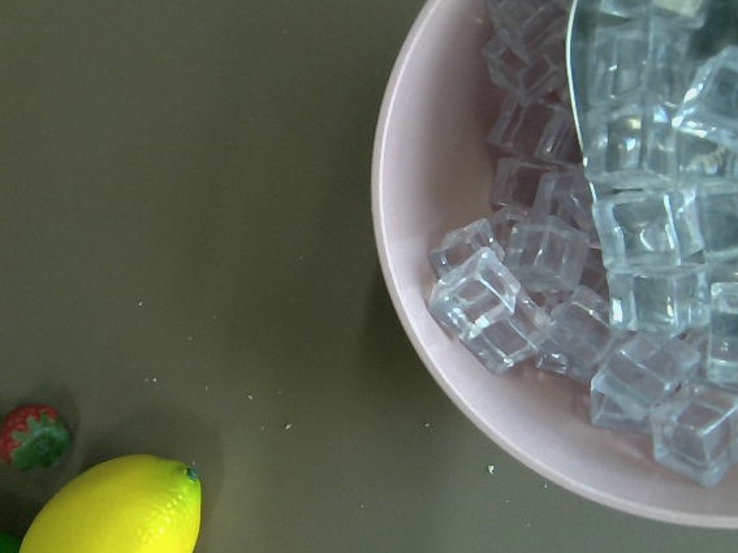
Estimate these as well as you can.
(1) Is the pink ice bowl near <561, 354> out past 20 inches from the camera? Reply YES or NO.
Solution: NO.
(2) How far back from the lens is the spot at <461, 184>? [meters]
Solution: 0.252 meters.
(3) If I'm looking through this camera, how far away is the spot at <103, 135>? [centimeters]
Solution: 30.7 centimeters.
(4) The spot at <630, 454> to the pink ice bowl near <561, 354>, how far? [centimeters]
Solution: 4.1 centimeters.
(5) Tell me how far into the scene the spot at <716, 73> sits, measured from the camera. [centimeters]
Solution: 17.5 centimeters.
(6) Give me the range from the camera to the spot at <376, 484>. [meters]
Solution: 0.294 meters.
